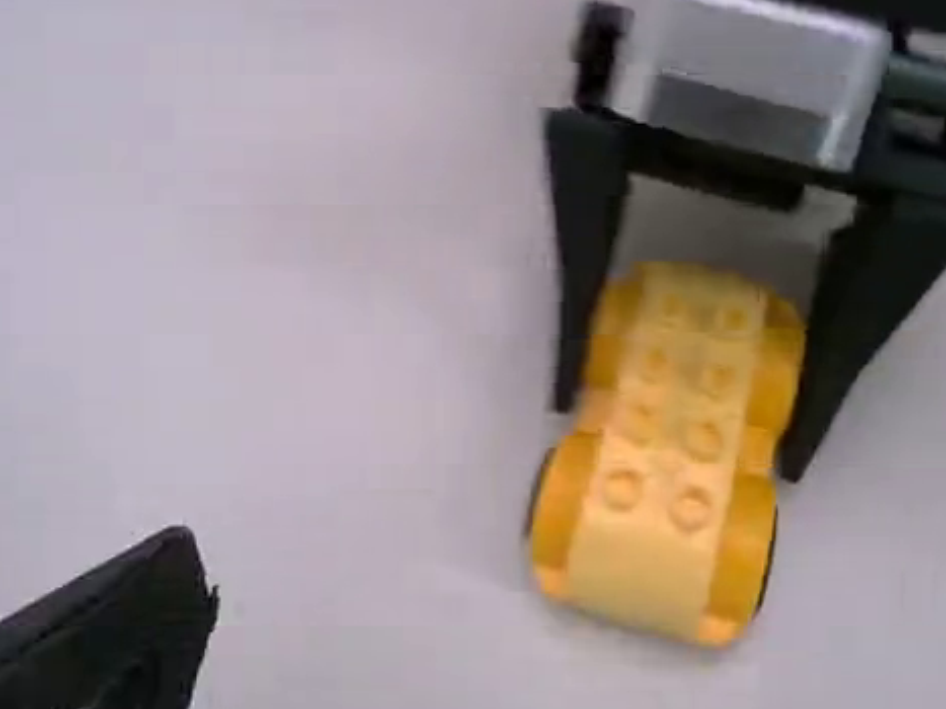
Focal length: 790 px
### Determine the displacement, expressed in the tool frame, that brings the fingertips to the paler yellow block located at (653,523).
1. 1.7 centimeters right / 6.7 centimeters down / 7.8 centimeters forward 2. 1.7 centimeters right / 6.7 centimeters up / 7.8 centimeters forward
1.

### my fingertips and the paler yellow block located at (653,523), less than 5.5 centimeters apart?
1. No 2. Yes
1.

